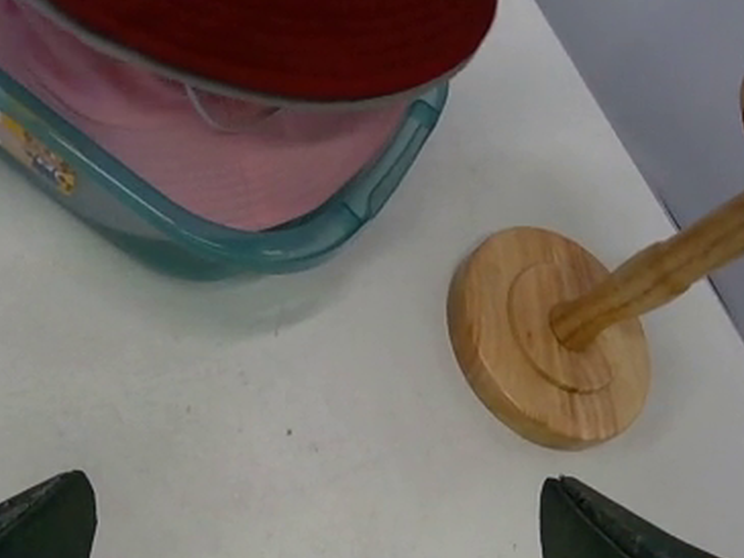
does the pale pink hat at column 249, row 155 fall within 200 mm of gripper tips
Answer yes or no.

No

